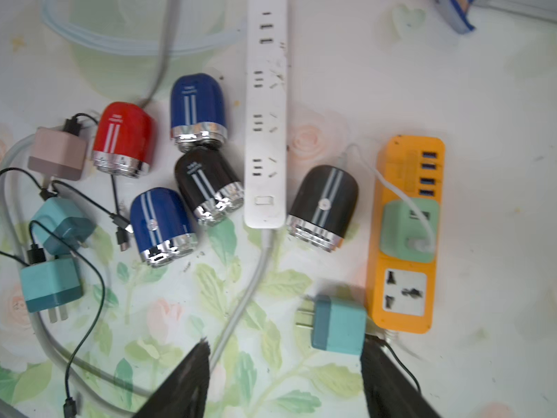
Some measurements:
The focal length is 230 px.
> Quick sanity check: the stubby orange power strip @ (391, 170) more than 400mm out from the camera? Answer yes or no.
No
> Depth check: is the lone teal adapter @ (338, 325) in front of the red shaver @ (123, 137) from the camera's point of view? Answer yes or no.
Yes
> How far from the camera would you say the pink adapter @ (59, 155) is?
That's 261mm.
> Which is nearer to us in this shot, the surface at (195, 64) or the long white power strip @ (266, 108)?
That would be the long white power strip @ (266, 108).
